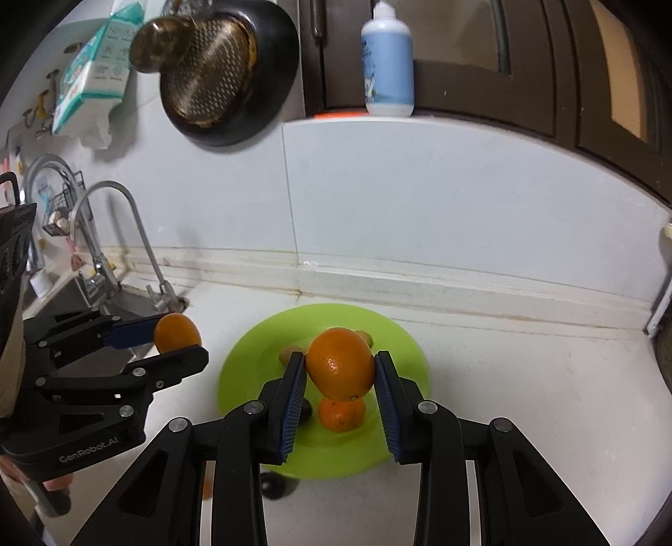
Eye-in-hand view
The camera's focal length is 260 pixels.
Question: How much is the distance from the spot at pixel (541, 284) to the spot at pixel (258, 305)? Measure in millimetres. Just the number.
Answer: 420

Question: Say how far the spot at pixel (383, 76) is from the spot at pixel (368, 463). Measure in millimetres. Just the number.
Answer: 377

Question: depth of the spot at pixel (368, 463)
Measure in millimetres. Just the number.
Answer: 175

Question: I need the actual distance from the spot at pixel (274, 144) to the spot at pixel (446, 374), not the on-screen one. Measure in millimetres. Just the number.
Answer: 341

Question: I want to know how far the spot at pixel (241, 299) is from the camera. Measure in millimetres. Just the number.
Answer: 388

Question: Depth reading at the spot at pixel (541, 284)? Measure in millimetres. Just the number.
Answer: 289

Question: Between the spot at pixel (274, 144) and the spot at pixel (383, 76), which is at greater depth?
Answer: spot at pixel (274, 144)

